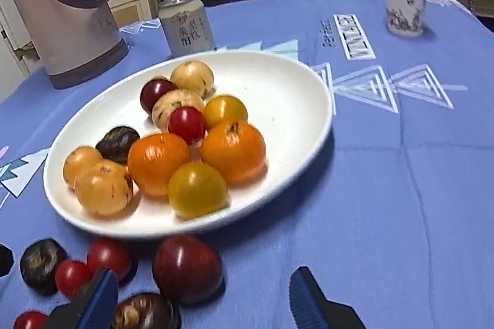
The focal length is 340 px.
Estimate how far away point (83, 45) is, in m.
0.503
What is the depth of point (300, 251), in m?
0.200
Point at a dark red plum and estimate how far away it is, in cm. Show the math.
Location: (187, 269)
Edge pixels: (155, 252), (221, 291)
Apparent span = √((221 - 155)² + (291 - 252)²) = 77 px
Physical span ≈ 4.3 cm
Distance from the camera = focal length · physical span / apparent span = 340 · 4.3 / 77 = 19.0 cm
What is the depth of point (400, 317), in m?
0.150
